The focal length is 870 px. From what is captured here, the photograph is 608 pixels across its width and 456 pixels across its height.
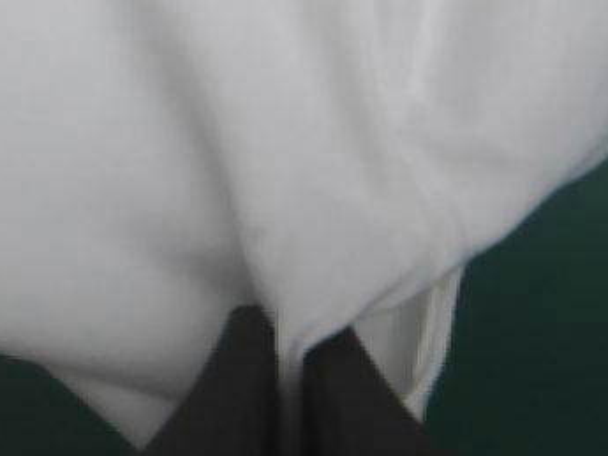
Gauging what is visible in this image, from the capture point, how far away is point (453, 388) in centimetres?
20.1

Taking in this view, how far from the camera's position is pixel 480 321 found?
194mm

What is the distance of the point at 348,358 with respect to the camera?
0.103 m

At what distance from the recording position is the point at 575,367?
0.647ft

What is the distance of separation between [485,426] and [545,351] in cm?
2.3

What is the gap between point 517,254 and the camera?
0.617 feet

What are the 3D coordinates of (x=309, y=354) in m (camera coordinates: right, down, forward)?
(0.001, 0.015, 0.106)

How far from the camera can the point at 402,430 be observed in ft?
0.292

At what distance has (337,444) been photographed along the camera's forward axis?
8.8 centimetres

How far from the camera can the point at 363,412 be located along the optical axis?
0.092 meters

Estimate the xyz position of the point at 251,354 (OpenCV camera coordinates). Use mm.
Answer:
(-6, 15, 104)

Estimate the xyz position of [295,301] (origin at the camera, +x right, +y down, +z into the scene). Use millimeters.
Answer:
(-1, 10, 120)

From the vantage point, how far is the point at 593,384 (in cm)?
19.9
